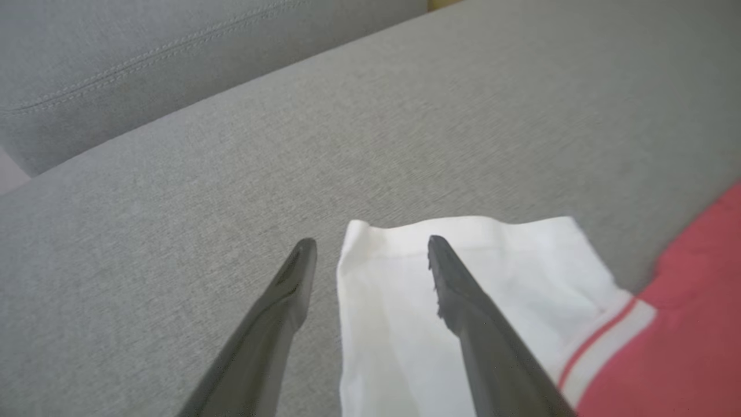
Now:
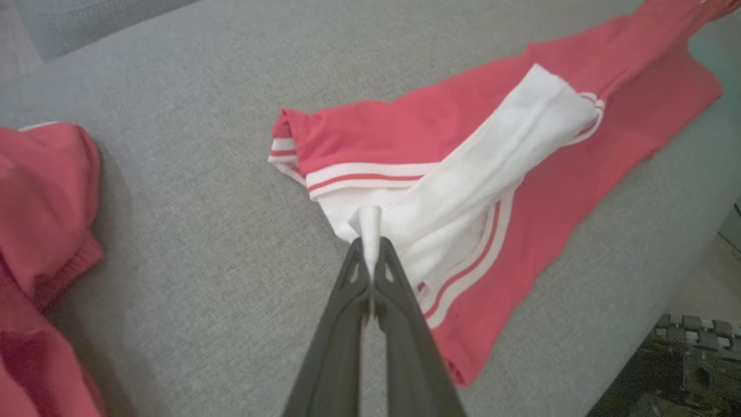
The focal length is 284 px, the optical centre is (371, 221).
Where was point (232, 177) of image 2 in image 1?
out of view
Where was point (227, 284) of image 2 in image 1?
out of view
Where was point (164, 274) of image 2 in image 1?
out of view
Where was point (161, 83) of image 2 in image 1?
[108, 340]
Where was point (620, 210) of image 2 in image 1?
out of view
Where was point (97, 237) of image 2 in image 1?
out of view
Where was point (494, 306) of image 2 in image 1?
out of view
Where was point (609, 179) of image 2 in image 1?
out of view
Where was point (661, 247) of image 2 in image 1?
out of view
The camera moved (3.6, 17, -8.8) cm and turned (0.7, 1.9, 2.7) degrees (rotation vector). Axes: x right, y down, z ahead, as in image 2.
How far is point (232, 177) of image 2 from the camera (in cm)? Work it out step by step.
Match in image 1: out of view, so can't triangulate
Depth by eye ≈ 18.1 cm
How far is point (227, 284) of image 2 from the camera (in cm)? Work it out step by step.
Match in image 1: out of view, so can't triangulate
Depth by eye ≈ 15.7 cm
